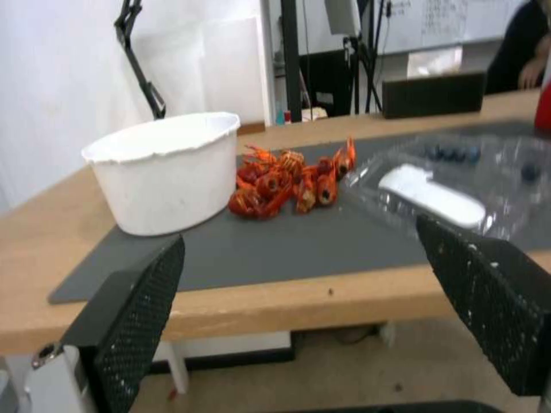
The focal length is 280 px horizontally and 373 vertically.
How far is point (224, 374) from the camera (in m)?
1.155
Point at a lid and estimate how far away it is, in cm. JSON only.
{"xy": [430, 193], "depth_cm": 32.2}
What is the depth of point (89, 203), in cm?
50.4
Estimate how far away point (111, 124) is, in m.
0.838
